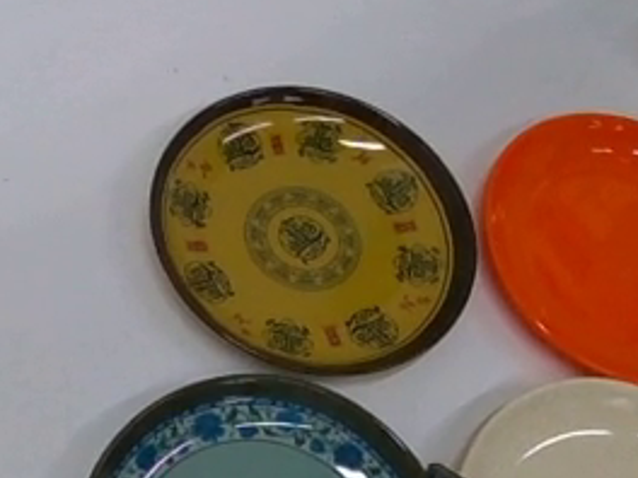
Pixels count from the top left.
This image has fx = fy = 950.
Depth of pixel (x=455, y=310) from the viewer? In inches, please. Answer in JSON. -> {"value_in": 17.2}
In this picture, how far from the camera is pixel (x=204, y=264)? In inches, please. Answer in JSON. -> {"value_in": 16.7}
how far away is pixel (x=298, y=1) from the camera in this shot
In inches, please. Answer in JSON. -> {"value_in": 20.8}
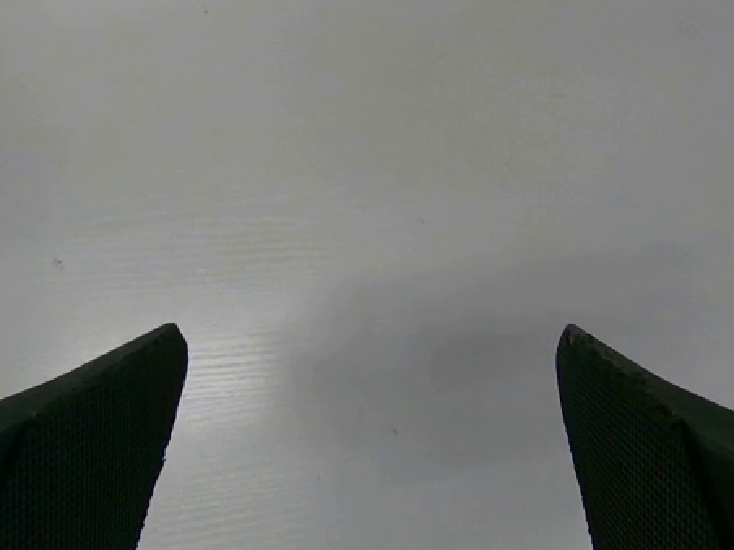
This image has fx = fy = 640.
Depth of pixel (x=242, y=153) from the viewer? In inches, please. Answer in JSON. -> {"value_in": 15.3}
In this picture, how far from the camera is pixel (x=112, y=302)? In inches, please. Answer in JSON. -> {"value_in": 14.8}
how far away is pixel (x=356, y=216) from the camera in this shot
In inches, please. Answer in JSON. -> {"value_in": 15.3}
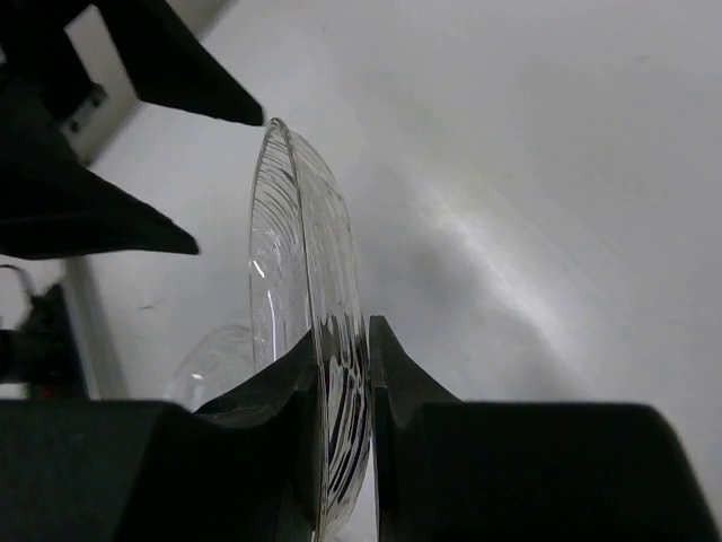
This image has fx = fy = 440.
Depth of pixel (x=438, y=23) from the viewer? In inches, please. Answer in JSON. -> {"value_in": 15.9}
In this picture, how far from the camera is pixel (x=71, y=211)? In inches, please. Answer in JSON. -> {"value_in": 6.8}
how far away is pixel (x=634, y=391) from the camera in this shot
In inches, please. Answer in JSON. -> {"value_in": 10.8}
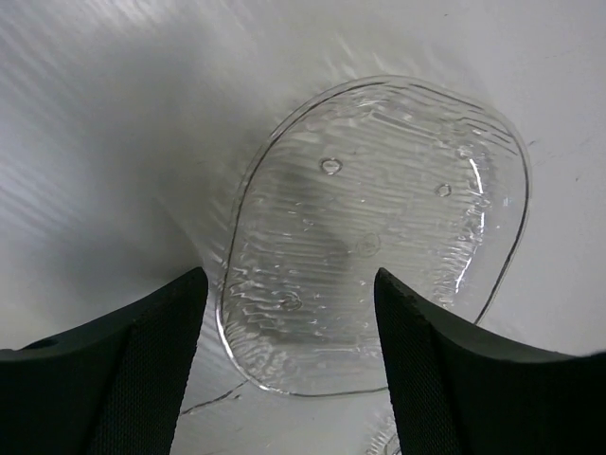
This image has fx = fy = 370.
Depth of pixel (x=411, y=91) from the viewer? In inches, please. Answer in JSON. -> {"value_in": 6.1}
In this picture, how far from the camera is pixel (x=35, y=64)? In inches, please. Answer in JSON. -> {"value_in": 4.2}
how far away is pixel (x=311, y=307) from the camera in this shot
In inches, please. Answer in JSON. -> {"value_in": 7.0}
